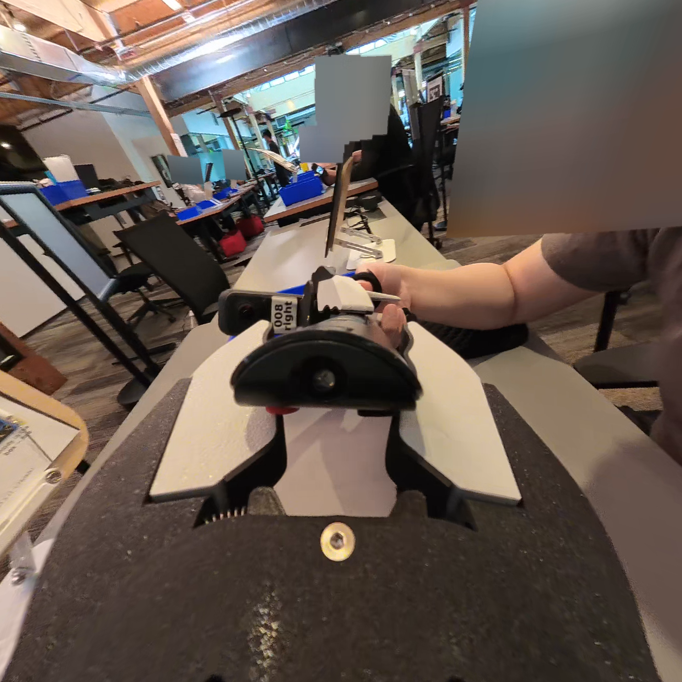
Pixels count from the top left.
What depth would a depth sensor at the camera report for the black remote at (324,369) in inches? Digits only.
2.7
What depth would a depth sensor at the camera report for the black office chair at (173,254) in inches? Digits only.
52.3
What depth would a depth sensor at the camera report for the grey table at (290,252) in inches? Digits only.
51.7
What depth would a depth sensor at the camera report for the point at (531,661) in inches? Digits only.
1.5
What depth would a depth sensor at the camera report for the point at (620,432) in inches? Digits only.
12.0
